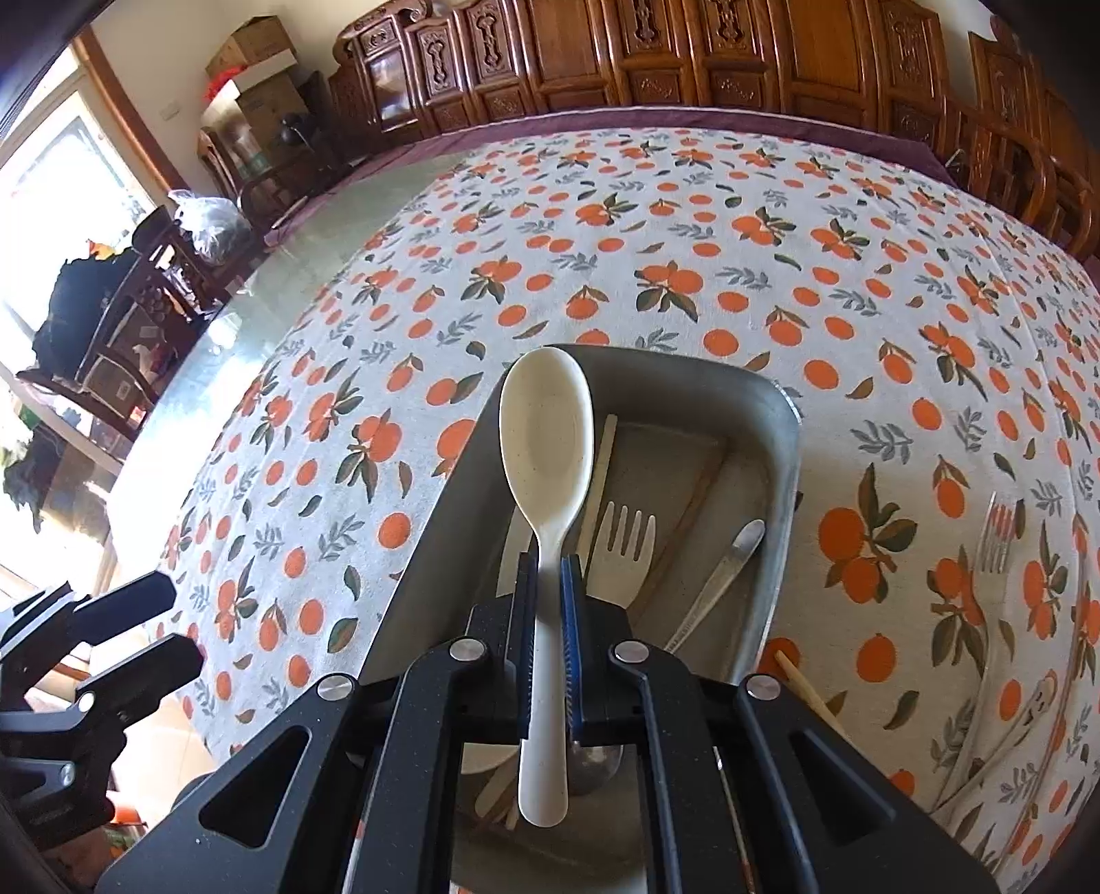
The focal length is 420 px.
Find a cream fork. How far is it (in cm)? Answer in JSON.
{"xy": [619, 578], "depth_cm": 16.6}
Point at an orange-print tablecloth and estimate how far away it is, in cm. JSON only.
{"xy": [687, 276], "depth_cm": 25.7}
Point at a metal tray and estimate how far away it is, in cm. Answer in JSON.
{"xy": [783, 439], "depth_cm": 14.5}
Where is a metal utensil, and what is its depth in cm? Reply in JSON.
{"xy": [721, 585], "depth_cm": 16.0}
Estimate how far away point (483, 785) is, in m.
0.14
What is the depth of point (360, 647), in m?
0.19
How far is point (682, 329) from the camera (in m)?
0.23
